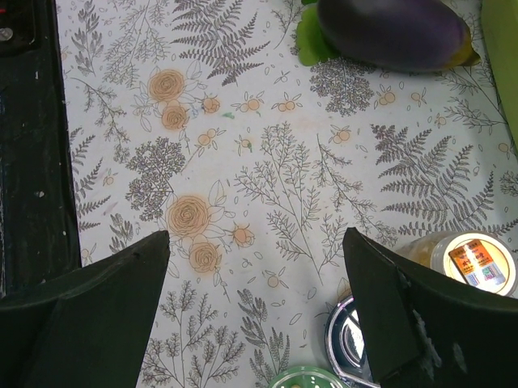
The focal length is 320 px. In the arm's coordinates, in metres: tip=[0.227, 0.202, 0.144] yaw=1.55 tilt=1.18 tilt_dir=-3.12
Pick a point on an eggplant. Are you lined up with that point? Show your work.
Eggplant: pixel (403, 35)
Where the gripper would land if it went straight down: (272, 266)
Gap right in the image ≈ 0.113 m
Gap up in the image ≈ 0.180 m
Image right, in the arm's axes = (cos(yaw), sin(yaw)) = (cos(1.55), sin(1.55)) = (0.021, 1.000)
Image up, in the arm's axes = (-sin(yaw), cos(yaw)) = (-1.000, 0.021)
Move = gap right · image right + gap up · image up = 0.113 · (0.021, 1.000) + 0.180 · (-1.000, 0.021) = (-0.178, 0.117) m
Goal = tip + move = (0.227, 0.202) + (-0.178, 0.117) = (0.049, 0.319) m
Distance to move = √((-0.178)² + 0.117²) = 0.213 m
Lined up (within 0.02 m)? 0.213 ≥ 0.02, so no
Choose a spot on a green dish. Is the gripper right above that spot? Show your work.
Green dish: pixel (303, 376)
Where the gripper would land if it went straight down: (272, 266)
Gap right in the image ≈ 0.023 m
Gap up in the image ≈ -0.084 m
Image right, in the arm's axes = (cos(yaw), sin(yaw)) = (cos(1.55), sin(1.55)) = (0.021, 1.000)
Image up, in the arm's axes = (-sin(yaw), cos(yaw)) = (-1.000, 0.021)
Move = gap right · image right + gap up · image up = 0.023 · (0.021, 1.000) + (-0.084) · (-1.000, 0.021) = (0.084, 0.021) m
Goal = tip + move = (0.227, 0.202) + (0.084, 0.021) = (0.311, 0.223) m
Distance to move = √(0.084² + 0.021²) = 0.087 m
Lined up (within 0.02 m)? 0.087 ≥ 0.02, so no
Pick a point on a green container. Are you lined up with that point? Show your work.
Green container: pixel (498, 19)
Where the gripper would land if it went straight down: (272, 266)
Gap right in the image ≈ 0.196 m
Gap up in the image ≈ 0.199 m
Image right, in the arm's axes = (cos(yaw), sin(yaw)) = (cos(1.55), sin(1.55)) = (0.021, 1.000)
Image up, in the arm's axes = (-sin(yaw), cos(yaw)) = (-1.000, 0.021)
Move = gap right · image right + gap up · image up = 0.196 · (0.021, 1.000) + 0.199 · (-1.000, 0.021) = (-0.195, 0.200) m
Goal = tip + move = (0.227, 0.202) + (-0.195, 0.200) = (0.032, 0.402) m
Distance to move = √((-0.195)² + 0.200²) = 0.279 m
Lined up (within 0.02 m)? 0.279 ≥ 0.02, so no
